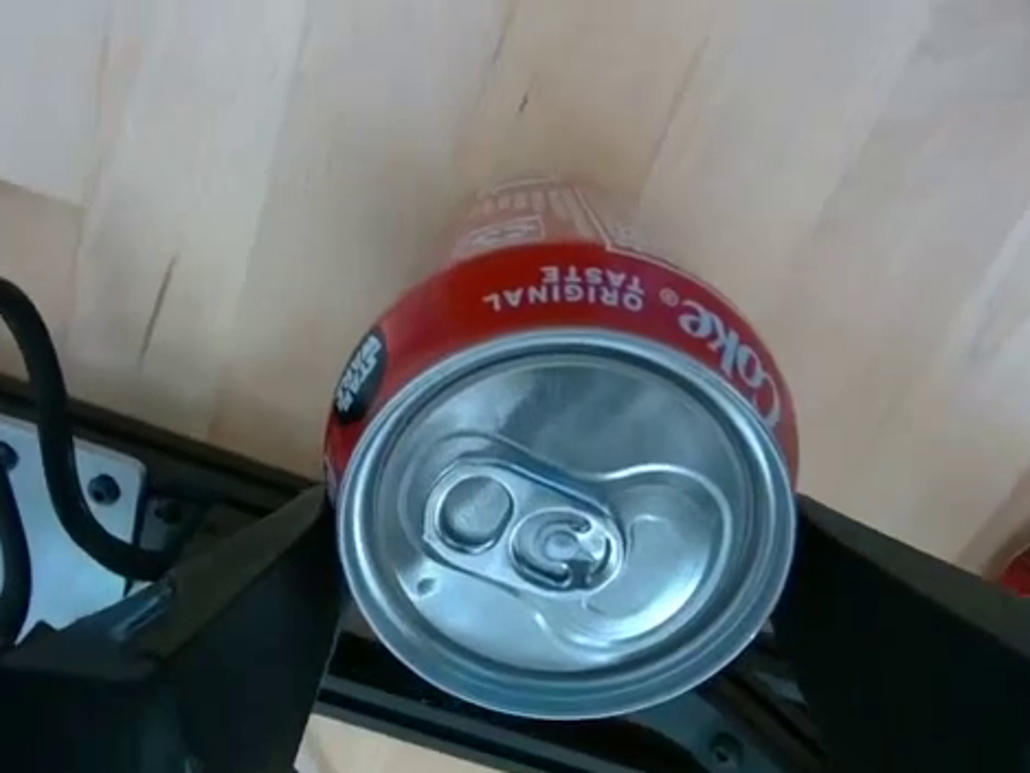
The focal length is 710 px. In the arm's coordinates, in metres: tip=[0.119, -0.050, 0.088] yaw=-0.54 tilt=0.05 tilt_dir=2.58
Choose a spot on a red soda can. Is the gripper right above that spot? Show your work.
Red soda can: pixel (556, 547)
Going straight down, the gripper lands at: (528, 526)
Error right in the picture: about 0.002 m
Error up in the picture: about 0.010 m (measured in the arm's xy plane; from this camera angle, the point appears below the landing spot)
Picture right, in the arm's axes = (cos(yaw), sin(yaw)) = (cos(-0.54), sin(-0.54)) = (0.858, -0.514)
Picture up, in the arm's axes = (-sin(yaw), cos(yaw)) = (0.514, 0.858)
Move = error right * picture right + error up * picture up = 0.002 * (0.858, -0.514) + 0.010 * (0.514, 0.858) = (0.007, 0.008) m
Goal = tip + move = (0.119, -0.050) + (0.007, 0.008) = (0.126, -0.042) m
Distance to move = sqrt(0.007^2 + 0.008^2) = 0.011 m
Lined up (within 0.02 m)? 0.011 < 0.02, so yes
